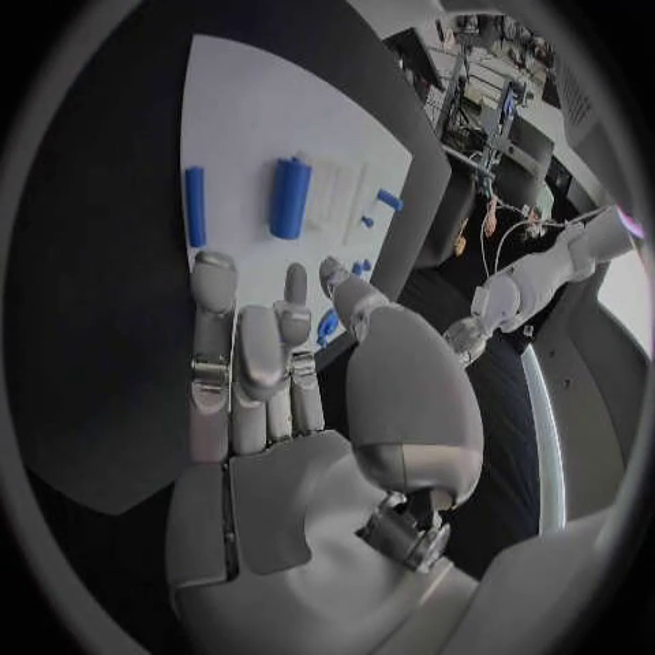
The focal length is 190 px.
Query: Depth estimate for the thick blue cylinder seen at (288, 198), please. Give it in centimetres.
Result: The image puts the thick blue cylinder seen at (288, 198) at a depth of 14.1 centimeters.
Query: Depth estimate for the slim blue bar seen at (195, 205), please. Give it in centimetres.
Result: The image puts the slim blue bar seen at (195, 205) at a depth of 10.0 centimeters.
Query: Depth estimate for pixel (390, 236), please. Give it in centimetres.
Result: The image puts pixel (390, 236) at a depth of 41.0 centimeters.
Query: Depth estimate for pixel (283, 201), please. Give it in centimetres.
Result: The image puts pixel (283, 201) at a depth of 14.2 centimeters.
